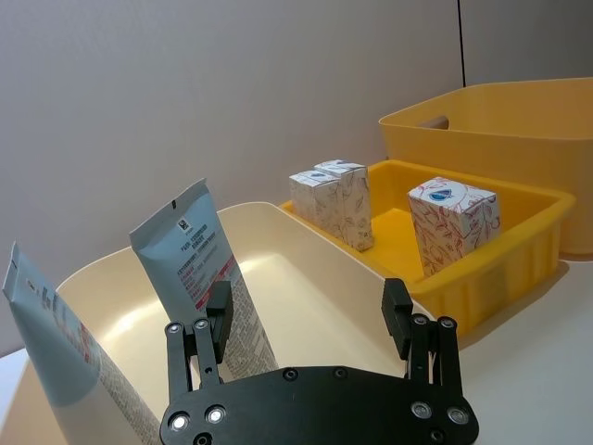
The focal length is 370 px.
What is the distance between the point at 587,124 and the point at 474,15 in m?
0.231

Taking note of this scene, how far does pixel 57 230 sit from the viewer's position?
1.350ft

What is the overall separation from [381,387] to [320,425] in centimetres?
2.3

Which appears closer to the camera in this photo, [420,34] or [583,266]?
[583,266]

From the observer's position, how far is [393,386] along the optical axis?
11.5cm

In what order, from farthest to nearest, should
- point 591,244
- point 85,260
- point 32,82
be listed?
1. point 85,260
2. point 32,82
3. point 591,244

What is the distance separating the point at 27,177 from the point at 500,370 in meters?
0.475

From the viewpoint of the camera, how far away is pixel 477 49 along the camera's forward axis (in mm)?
558

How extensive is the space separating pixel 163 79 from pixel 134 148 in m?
0.085

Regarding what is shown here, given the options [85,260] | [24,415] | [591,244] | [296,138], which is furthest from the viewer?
[296,138]

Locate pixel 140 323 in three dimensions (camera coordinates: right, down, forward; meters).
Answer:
(-0.178, 0.113, 0.415)

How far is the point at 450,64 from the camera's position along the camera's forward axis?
548 mm

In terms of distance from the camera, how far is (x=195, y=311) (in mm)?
191

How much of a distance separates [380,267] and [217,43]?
32.0 cm

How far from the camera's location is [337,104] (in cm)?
49.8

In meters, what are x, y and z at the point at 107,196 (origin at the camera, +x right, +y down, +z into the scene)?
(-0.219, -0.033, 0.421)

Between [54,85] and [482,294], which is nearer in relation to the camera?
[482,294]

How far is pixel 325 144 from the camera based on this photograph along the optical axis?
1.669 feet

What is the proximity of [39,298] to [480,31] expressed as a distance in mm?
643

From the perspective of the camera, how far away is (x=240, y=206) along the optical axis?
0.453 m

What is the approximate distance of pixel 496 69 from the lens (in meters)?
0.584

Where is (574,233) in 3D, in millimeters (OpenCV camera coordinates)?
(245, 8, 316)

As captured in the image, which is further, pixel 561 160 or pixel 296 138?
pixel 296 138
